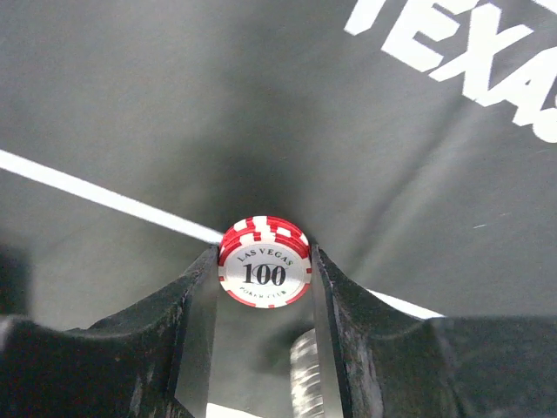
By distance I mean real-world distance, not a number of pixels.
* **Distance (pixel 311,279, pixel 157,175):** 7.1 cm
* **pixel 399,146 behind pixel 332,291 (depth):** 3.0 cm
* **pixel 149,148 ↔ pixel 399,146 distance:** 9.2 cm
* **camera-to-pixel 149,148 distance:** 12.6 cm
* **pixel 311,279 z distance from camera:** 10.6 cm
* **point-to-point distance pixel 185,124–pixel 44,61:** 4.8 cm
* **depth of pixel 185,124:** 12.1 cm
